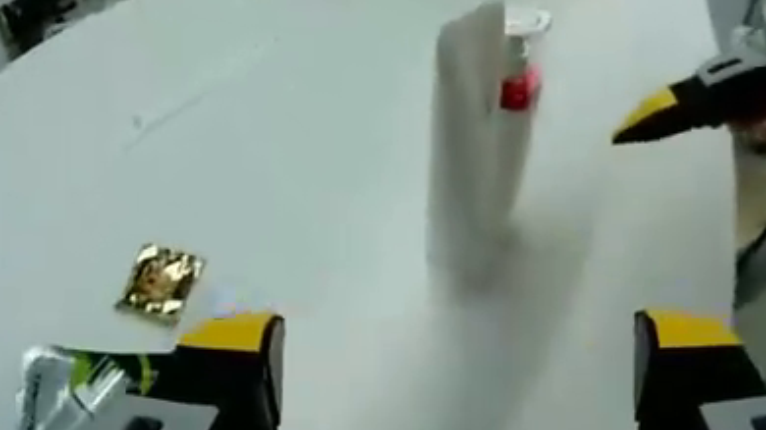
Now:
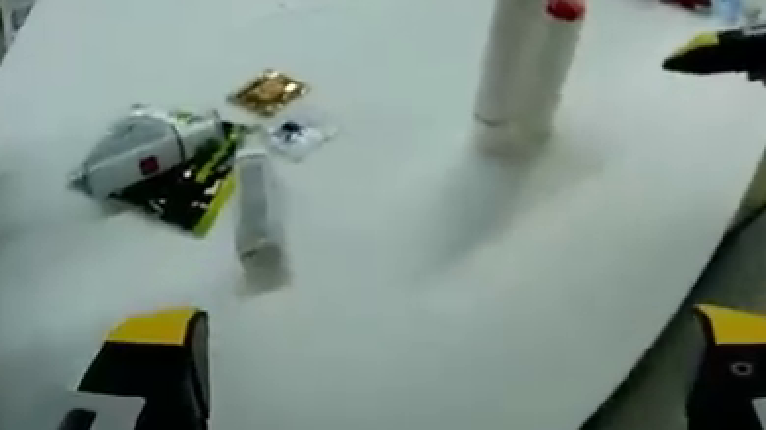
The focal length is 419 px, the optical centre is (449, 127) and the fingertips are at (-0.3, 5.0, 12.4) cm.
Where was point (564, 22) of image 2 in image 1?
[520, 113]
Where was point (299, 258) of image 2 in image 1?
out of view
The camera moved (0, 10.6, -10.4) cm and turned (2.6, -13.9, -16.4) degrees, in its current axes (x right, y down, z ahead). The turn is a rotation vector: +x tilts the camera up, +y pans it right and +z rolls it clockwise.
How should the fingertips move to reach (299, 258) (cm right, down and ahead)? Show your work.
In image 1: out of view, so can't triangulate
Estimated depth ≈ 24.8 cm
Right of the camera ≈ -9.6 cm
Down from the camera ≈ 8.4 cm
From the fingertips = (right, down, depth) - fingertips = (-9.6, 8.4, 24.8) - (-0.3, 5.0, 12.4) = (-9.3, 3.4, 12.4) cm
Would closing now pinch that exact spot? no
